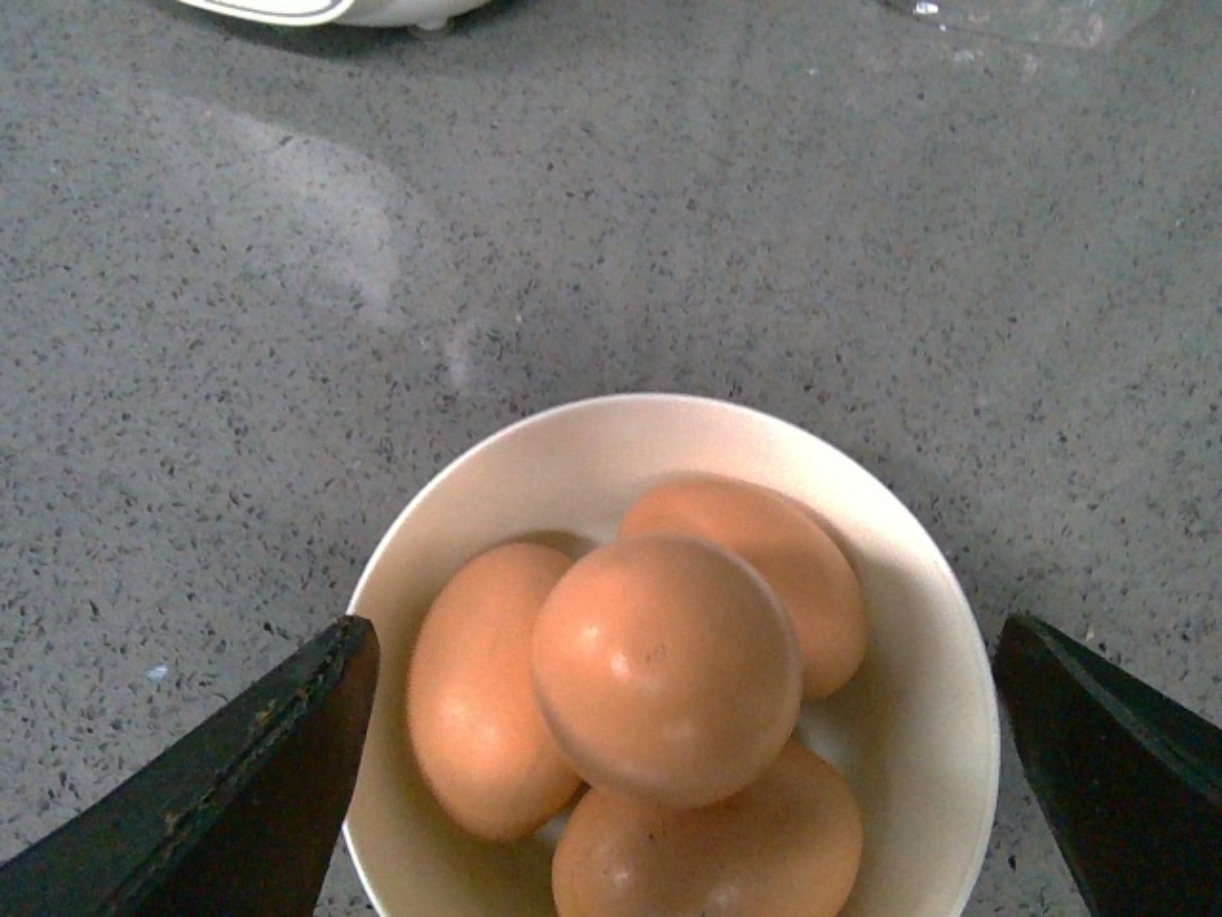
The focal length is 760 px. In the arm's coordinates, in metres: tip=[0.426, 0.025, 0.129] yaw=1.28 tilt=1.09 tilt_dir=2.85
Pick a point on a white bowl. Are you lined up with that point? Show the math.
White bowl: at (562, 453)
Going straight down, the gripper lands at: (671, 647)
Gap right in the image ~ -0.019 m
Gap up in the image ~ 0.053 m
Image right, in the arm's axes = (cos(yaw), sin(yaw)) = (cos(1.28), sin(1.28)) = (0.287, 0.958)
Image up, in the arm's axes = (-sin(yaw), cos(yaw)) = (-0.958, 0.287)
Move = gap right * image right + gap up * image up = -0.019 * (0.287, 0.958) + 0.053 * (-0.958, 0.287) = (-0.056, -0.003) m
Goal = tip + move = (0.426, 0.025) + (-0.056, -0.003) = (0.370, 0.022) m
Distance to move = sqrt((-0.056)**2 + (-0.003)**2) = 0.056 m
Lined up (within 0.02 m)? 0.056 >= 0.02, so no
